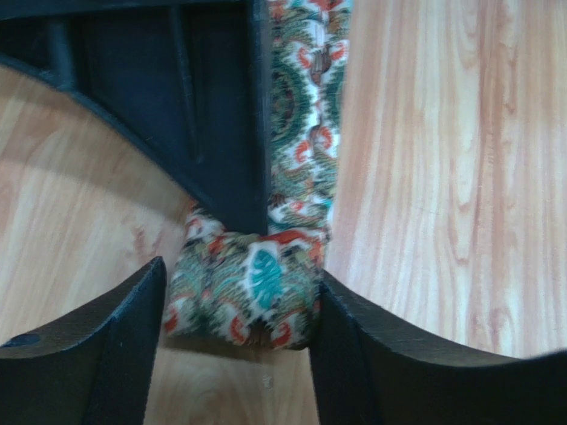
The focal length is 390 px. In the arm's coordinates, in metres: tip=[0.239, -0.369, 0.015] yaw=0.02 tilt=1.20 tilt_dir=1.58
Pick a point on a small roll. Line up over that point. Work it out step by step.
Small roll: at (247, 291)
Where the gripper would land: (232, 271)
Offset right in the image ~ 0.004 m
Offset up in the image ~ -0.012 m
Image right, in the arm's axes = (cos(yaw), sin(yaw)) = (cos(0.02), sin(0.02)) = (1.000, 0.020)
Image up, in the arm's axes = (-sin(yaw), cos(yaw)) = (-0.020, 1.000)
Move = offset right * image right + offset up * image up = 0.004 * (1.000, 0.020) + (-0.012) * (-0.020, 1.000) = (0.004, -0.012) m
Target = tip + move = (0.239, -0.369) + (0.004, -0.012) = (0.243, -0.381) m
Length of the move = sqrt(0.004**2 + (-0.012)**2) = 0.013 m
Lined up to begin with (within 0.02 m)? 0.013 < 0.02, so yes
